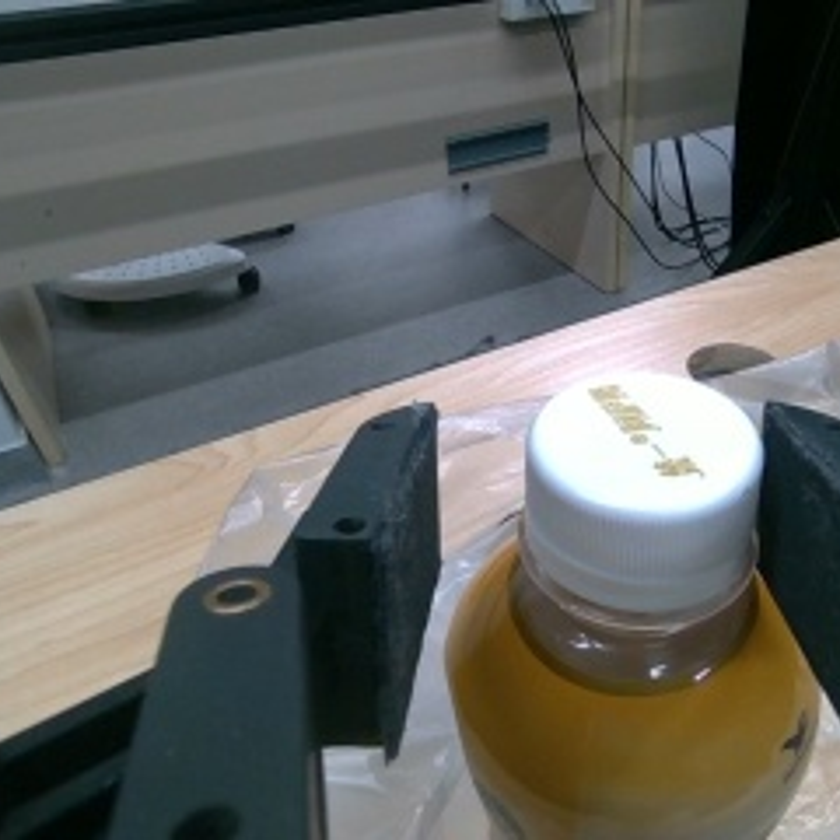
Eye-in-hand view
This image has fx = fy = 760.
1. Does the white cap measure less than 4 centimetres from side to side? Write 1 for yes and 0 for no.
1
